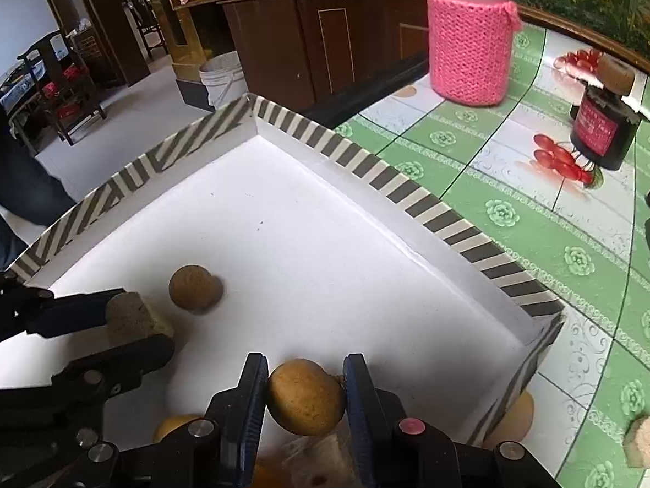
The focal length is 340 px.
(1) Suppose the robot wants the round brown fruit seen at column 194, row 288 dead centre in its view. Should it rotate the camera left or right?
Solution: left
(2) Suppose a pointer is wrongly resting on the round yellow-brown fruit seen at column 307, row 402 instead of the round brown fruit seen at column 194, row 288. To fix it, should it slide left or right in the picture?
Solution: left
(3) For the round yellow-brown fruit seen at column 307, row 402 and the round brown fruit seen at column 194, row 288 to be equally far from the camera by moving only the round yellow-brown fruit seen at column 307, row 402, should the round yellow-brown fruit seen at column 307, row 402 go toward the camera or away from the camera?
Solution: away from the camera
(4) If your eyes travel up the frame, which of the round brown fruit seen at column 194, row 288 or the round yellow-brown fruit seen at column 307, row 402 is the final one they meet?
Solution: the round brown fruit
